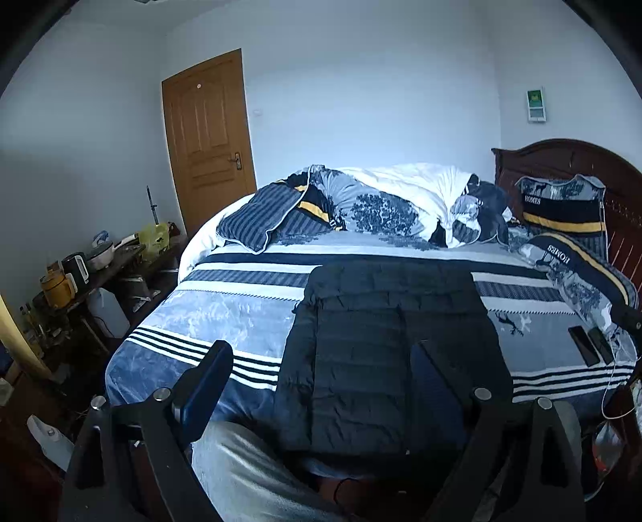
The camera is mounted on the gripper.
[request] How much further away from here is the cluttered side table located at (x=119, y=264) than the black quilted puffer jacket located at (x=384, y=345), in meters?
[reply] Around 0.72m, I think.
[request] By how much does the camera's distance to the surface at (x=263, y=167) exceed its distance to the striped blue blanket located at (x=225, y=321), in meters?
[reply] My estimate is 1.46m.
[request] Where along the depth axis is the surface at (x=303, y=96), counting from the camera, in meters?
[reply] It's about 1.76m away.
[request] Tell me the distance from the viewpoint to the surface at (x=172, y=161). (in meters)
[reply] The surface at (x=172, y=161) sits about 2.18m away.
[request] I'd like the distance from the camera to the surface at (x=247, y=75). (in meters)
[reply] I'd estimate 1.66m.
